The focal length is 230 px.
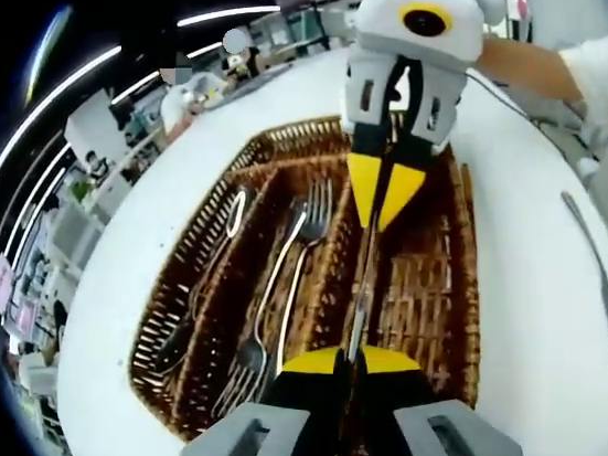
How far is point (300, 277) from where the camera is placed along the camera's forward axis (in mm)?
189

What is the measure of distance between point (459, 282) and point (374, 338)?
2.63 inches

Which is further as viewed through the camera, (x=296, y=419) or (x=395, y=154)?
(x=395, y=154)

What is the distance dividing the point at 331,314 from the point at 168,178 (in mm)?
594

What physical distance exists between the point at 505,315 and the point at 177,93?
1.58m

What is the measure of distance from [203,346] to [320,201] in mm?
166

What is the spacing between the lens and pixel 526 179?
16.8 centimetres

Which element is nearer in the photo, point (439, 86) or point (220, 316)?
point (439, 86)

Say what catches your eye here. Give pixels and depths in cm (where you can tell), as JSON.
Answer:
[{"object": "brown wicker cutlery tray", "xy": [470, 308], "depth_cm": 8.6}, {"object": "table knife", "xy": [362, 286]}]

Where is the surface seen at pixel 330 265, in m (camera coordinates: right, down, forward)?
(0.016, 0.023, 0.143)

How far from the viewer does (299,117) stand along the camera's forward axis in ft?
1.47

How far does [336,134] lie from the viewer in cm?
29.0

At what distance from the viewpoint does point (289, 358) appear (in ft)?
0.49

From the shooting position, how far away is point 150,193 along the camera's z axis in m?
0.55

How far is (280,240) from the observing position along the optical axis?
0.741 ft

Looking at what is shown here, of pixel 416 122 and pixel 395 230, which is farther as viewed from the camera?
pixel 395 230

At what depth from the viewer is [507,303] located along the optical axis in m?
0.11

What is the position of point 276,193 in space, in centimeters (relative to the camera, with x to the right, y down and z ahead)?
(-2.8, -3.5, 23.5)
